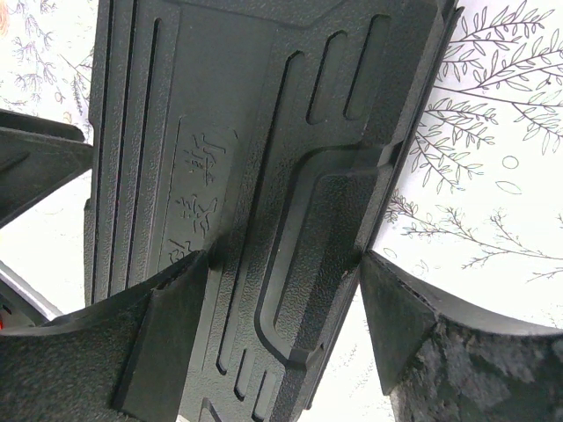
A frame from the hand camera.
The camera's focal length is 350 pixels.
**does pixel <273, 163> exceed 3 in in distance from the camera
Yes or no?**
yes

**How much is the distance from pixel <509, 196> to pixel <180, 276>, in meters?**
around 0.146 m

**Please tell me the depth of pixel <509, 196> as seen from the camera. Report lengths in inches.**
around 6.1 in

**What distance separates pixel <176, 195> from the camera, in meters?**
around 0.150 m

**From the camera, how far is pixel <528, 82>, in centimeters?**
around 14.3 cm

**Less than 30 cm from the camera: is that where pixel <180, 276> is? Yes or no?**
yes

